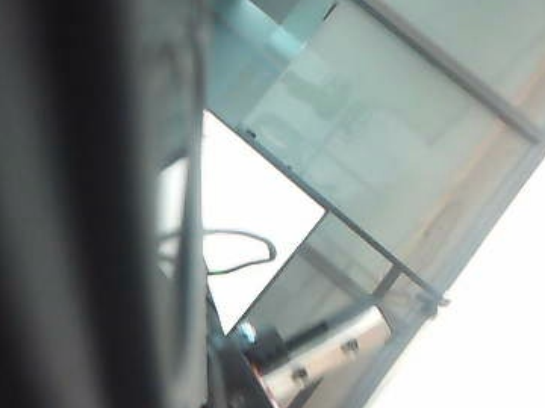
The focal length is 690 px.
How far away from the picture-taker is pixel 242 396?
24.2cm

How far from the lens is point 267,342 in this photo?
0.260 m

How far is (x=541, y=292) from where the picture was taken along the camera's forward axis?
31.22 inches

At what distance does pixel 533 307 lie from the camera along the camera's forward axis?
79.0 cm
